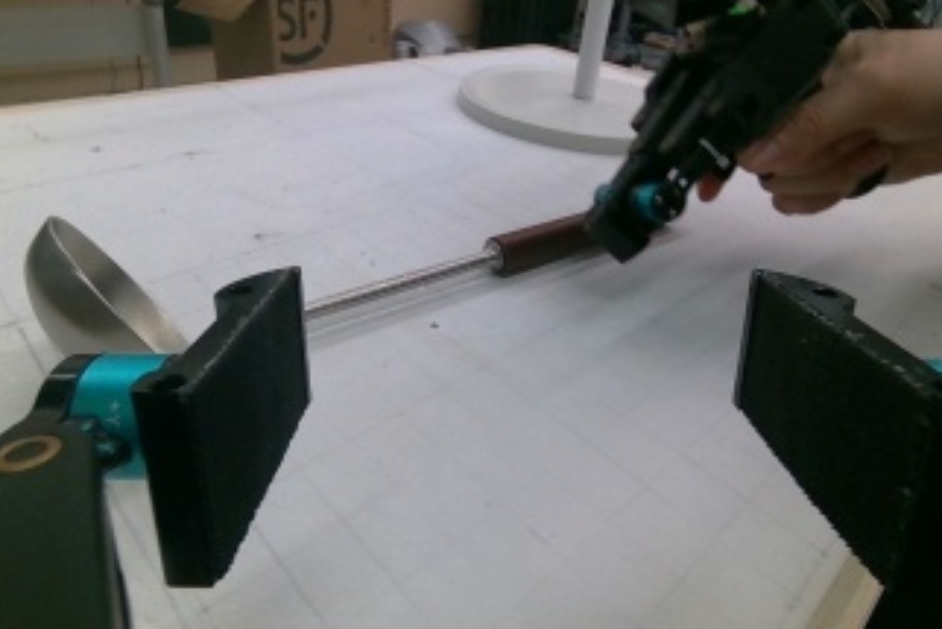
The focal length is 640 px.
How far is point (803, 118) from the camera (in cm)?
25.8
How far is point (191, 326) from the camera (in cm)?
24.5
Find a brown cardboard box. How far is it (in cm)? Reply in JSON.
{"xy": [291, 24], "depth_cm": 175.0}
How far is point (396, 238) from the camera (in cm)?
31.9
